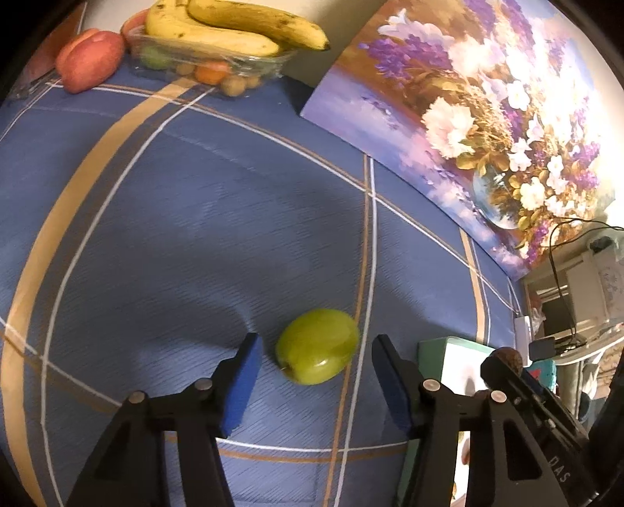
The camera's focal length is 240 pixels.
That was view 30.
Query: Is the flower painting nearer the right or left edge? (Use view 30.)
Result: Right.
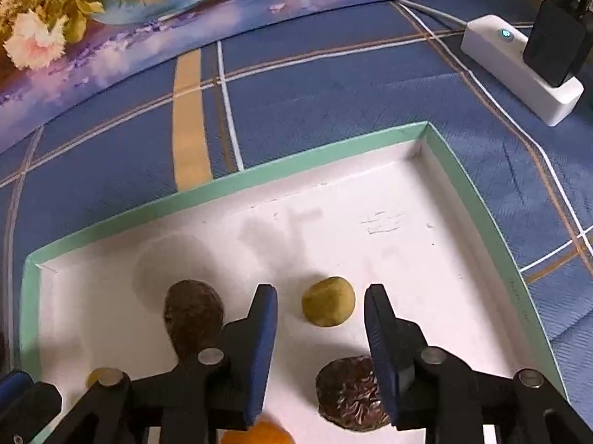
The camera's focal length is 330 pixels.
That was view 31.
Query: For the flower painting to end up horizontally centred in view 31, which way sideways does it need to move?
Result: Right.
